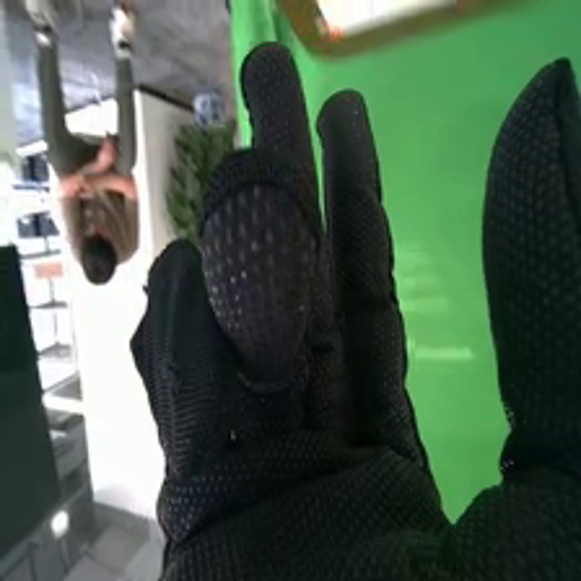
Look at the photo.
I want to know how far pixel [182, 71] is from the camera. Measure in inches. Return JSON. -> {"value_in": 95.5}
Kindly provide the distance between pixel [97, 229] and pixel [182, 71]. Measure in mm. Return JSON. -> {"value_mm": 1038}
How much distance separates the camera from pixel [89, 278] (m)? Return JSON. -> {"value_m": 1.737}
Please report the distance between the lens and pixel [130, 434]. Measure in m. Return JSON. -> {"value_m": 2.894}
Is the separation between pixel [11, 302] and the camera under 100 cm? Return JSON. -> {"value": true}
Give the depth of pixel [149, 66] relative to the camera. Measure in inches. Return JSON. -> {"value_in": 90.4}
